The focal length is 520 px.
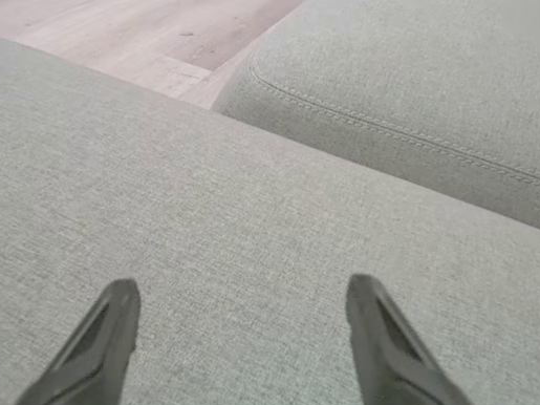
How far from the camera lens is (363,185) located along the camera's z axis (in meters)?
0.299

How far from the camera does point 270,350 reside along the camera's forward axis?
0.577 feet

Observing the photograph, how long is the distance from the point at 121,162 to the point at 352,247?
11.9 centimetres

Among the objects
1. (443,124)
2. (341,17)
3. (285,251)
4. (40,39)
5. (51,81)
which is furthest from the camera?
(40,39)

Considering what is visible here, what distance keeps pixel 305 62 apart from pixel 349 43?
5.0 centimetres

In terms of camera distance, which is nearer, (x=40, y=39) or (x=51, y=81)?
(x=51, y=81)

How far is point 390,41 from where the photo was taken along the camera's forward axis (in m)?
0.503

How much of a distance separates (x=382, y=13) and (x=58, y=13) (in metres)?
1.052

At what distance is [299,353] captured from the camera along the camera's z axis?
17.8cm

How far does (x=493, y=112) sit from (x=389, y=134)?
88 mm

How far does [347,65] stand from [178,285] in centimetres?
33.3

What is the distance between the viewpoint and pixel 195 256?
207 mm

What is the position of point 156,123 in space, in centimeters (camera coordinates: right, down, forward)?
(-6.5, -4.5, 29.8)

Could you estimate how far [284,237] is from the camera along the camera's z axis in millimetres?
230

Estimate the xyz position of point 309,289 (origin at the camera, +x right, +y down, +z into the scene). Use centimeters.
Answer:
(1.6, 3.4, 20.4)

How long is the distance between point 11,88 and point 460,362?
0.911ft

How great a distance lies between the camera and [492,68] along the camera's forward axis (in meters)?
0.485

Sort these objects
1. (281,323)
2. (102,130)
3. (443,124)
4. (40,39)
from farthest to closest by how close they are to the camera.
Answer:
(40,39) → (443,124) → (102,130) → (281,323)

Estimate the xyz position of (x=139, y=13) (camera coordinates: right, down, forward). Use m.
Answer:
(-0.347, -0.502, 1.403)

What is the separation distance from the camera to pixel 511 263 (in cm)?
25.5

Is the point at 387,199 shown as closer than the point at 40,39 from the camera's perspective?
Yes

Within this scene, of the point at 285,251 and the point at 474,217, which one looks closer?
the point at 285,251

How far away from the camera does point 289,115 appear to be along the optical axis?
1.479 ft
